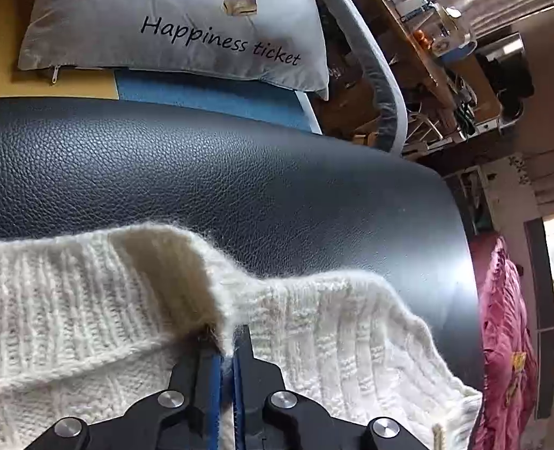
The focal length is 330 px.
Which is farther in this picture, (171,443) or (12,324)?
(12,324)

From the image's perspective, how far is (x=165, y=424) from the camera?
0.07 meters

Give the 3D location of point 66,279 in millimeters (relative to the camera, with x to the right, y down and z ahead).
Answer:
(-82, 21, 109)

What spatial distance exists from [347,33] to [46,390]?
25.53 inches

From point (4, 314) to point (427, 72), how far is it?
39.49 inches

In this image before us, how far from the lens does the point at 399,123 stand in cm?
51.5

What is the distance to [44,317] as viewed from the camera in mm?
99

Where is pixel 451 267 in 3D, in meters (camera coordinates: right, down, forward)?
(0.250, 0.055, 0.419)

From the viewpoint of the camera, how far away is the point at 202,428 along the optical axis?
7.0 cm

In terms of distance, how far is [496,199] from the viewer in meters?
2.32

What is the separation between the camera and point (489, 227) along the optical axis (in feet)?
7.65

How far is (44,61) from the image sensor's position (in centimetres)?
26.0

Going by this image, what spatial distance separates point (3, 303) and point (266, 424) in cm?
10.4

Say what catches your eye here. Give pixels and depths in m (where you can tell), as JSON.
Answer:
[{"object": "collar", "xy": [95, 294], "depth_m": 0.114}, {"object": "black table", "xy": [117, 171]}]

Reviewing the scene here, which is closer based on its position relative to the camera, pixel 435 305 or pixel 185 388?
pixel 185 388

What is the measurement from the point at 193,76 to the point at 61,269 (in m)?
0.39

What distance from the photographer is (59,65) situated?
0.28 metres
